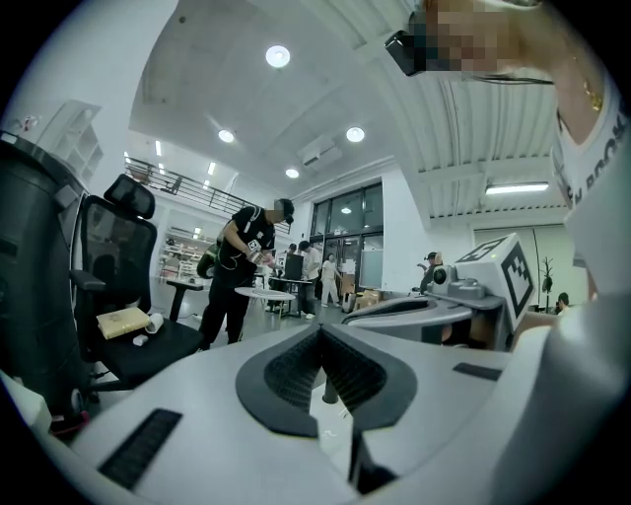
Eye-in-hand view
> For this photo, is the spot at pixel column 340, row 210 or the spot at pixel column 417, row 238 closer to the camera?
the spot at pixel column 417, row 238
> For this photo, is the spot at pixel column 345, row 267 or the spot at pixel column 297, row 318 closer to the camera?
the spot at pixel column 297, row 318
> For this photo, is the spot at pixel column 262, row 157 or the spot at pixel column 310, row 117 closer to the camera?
the spot at pixel column 310, row 117
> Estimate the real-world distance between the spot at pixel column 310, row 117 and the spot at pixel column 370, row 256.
about 4.67 m
